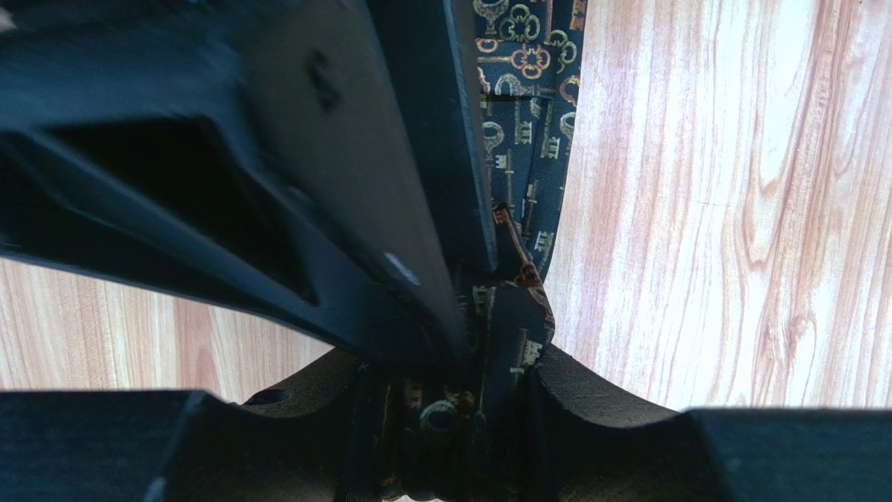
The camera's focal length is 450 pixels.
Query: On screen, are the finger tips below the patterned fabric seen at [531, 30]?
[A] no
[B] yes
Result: B
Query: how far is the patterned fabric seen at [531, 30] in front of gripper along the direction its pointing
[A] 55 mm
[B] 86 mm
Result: A
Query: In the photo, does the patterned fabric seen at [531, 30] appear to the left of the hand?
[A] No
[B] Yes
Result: A
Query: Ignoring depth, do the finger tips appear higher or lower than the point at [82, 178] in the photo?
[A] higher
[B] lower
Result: B
